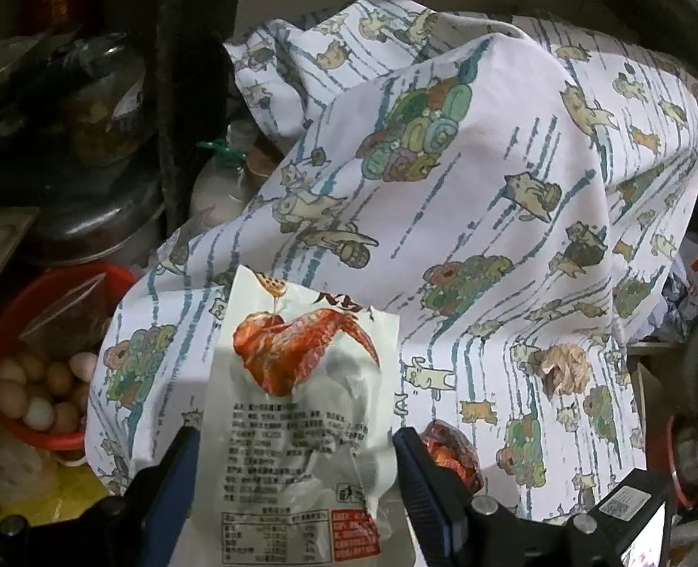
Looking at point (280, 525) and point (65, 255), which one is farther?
point (65, 255)

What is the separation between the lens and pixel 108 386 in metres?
0.231

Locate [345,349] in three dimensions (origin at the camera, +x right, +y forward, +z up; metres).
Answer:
(-0.001, 0.127, -0.023)

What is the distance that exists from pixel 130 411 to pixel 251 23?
62.9cm

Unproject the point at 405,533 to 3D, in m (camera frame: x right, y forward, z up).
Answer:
(0.021, 0.098, -0.079)

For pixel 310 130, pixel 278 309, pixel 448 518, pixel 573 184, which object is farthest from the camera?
pixel 310 130

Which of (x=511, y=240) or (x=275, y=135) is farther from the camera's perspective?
(x=275, y=135)

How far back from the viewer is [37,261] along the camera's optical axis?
0.345 m

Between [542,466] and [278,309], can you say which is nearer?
[278,309]

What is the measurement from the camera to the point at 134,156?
1.078 feet

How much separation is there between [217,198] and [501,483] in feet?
1.492

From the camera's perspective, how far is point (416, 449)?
0.318 ft

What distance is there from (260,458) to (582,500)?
36.4 cm

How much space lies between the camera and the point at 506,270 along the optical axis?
25.5 centimetres

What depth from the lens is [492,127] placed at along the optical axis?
171 mm

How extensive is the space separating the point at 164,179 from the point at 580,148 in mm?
454

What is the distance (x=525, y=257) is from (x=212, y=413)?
227 millimetres

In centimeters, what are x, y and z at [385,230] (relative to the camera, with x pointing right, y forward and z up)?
(2.3, 23.3, 3.4)

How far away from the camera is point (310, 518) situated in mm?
91

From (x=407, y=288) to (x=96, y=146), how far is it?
0.315m

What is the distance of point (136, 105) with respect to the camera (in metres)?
0.286

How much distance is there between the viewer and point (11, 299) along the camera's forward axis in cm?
30.9

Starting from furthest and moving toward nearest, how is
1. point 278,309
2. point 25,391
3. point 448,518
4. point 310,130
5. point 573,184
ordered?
point 25,391 → point 310,130 → point 573,184 → point 278,309 → point 448,518
